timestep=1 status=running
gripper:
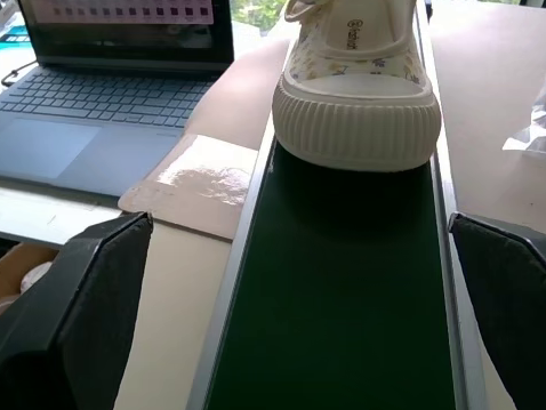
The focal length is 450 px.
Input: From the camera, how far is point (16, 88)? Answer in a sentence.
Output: The estimated depth of point (16, 88) from the camera is 602 mm.
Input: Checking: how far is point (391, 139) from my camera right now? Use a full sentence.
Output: The distance between the camera and point (391, 139) comes out to 210 mm.
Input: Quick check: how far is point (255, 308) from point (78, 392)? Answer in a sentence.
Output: Taking depth into account, point (255, 308) and point (78, 392) are 115 mm apart.
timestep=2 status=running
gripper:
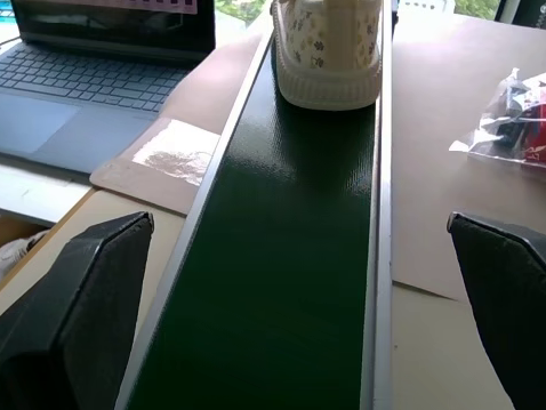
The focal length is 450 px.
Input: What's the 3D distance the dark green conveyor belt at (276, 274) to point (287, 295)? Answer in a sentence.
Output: The estimated distance from point (287, 295) to the dark green conveyor belt at (276, 274) is 11 mm.
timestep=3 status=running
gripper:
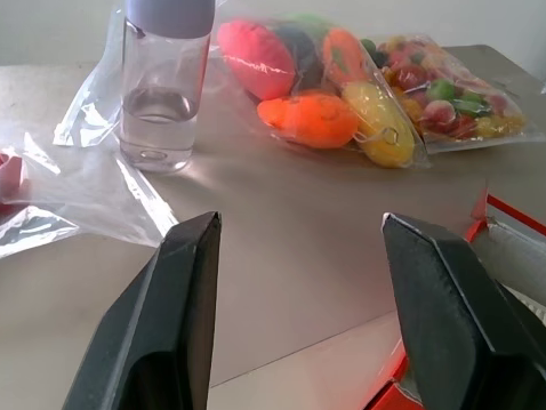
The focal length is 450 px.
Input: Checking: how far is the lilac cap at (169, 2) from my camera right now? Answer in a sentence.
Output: The z-distance from the camera to the lilac cap at (169, 2) is 256 mm.
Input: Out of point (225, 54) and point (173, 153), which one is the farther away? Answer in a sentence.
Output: From the camera's viewpoint, the farther of point (225, 54) and point (173, 153) is point (225, 54).
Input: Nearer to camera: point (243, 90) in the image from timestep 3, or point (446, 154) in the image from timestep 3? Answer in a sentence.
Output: Comparing point (243, 90) in the image from timestep 3 with point (446, 154) in the image from timestep 3, the nearer to the camera is point (243, 90) in the image from timestep 3.
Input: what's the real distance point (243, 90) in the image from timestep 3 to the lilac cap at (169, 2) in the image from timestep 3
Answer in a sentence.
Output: From point (243, 90) in the image from timestep 3 to the lilac cap at (169, 2) in the image from timestep 3 it is 139 mm.
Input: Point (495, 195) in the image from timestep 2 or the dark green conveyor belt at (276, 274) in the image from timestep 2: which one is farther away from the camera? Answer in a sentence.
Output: Measured from the camera, the farther of point (495, 195) in the image from timestep 2 and the dark green conveyor belt at (276, 274) in the image from timestep 2 is point (495, 195) in the image from timestep 2.
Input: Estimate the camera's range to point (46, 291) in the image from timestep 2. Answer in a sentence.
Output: Point (46, 291) in the image from timestep 2 sits 66 mm from the camera.
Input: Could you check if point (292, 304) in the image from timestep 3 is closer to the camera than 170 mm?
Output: No
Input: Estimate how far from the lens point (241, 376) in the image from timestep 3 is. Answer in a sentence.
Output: From the lens, point (241, 376) in the image from timestep 3 is about 243 mm away.
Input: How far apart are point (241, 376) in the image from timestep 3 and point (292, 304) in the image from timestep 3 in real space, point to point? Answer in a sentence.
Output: The real-world distance between point (241, 376) in the image from timestep 3 and point (292, 304) in the image from timestep 3 is approximately 55 mm.
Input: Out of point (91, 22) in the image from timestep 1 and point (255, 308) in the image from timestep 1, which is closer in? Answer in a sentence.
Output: Of point (91, 22) in the image from timestep 1 and point (255, 308) in the image from timestep 1, the shallower in depth is point (255, 308) in the image from timestep 1.
